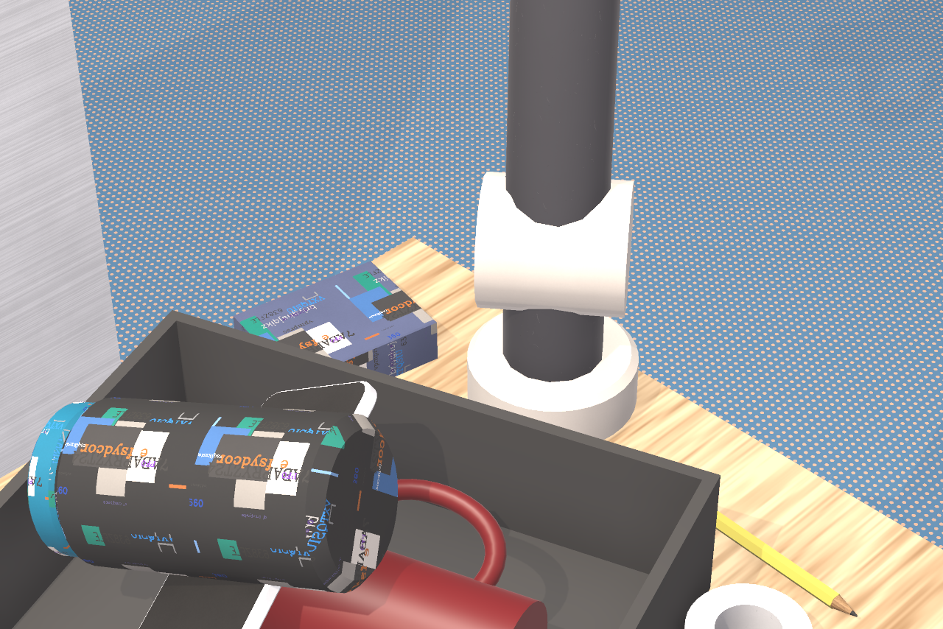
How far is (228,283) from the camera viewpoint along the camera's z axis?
7.432ft

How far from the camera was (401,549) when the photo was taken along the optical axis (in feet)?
3.372

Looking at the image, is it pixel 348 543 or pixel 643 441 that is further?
pixel 643 441

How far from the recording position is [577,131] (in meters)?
1.001

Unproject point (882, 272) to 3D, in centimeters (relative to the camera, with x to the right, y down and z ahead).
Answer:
(45.4, -4.7, 227.4)

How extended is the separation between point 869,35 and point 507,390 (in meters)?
1.726

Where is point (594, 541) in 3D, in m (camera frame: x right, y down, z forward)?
(0.061, 0.112, 1.016)

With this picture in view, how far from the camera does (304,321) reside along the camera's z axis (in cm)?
113.4

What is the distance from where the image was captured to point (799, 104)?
8.358 feet

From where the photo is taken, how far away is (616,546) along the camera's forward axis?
1.012m

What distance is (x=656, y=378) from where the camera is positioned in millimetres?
2133

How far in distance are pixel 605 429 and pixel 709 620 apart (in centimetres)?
15.1

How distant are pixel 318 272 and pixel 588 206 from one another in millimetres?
1279

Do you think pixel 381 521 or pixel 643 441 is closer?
pixel 381 521

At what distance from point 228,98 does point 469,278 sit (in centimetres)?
141.3

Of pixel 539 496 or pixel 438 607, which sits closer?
pixel 438 607

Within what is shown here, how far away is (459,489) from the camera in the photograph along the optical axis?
1037 mm
